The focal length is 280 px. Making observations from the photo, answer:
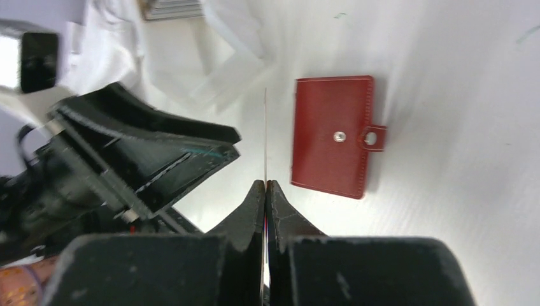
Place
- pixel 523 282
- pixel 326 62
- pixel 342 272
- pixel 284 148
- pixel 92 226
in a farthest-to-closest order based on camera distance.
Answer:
pixel 92 226
pixel 284 148
pixel 326 62
pixel 523 282
pixel 342 272

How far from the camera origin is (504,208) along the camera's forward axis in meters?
0.188

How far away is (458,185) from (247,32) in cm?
23.3

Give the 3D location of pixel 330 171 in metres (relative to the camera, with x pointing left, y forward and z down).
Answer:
(-0.056, 0.249, 0.016)

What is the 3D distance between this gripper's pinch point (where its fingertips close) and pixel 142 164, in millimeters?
107

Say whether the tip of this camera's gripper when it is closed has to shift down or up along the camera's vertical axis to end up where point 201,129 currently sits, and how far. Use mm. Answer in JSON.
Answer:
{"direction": "up", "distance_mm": 39}

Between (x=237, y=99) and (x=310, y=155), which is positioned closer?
(x=310, y=155)

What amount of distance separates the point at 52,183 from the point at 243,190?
19.2 cm

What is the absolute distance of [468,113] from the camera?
0.196 metres

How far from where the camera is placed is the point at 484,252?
0.197m

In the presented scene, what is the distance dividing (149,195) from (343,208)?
0.172m

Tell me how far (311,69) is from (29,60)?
0.223 meters

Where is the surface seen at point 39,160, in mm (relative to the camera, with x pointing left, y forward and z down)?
(187, 222, 5)

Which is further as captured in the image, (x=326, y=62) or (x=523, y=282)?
(x=326, y=62)

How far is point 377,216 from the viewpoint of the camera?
0.796 ft

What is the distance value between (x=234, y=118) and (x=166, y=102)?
0.499 ft

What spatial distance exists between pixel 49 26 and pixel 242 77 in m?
0.558

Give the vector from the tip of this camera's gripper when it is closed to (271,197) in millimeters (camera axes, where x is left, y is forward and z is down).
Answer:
(-3, -36, 1)

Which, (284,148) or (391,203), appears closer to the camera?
(391,203)

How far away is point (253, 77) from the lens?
0.319 meters

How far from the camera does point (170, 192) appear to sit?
0.216 m

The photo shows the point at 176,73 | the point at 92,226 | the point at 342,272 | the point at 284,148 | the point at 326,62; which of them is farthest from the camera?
the point at 92,226

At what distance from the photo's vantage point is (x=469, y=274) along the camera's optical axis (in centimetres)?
20.4

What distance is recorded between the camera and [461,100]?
0.198 m

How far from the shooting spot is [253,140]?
32.7 cm

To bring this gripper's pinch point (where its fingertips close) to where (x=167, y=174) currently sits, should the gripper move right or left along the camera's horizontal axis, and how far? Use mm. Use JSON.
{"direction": "left", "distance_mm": 76}

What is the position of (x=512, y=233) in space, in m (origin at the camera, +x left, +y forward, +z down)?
(-0.167, 0.187, 0.054)
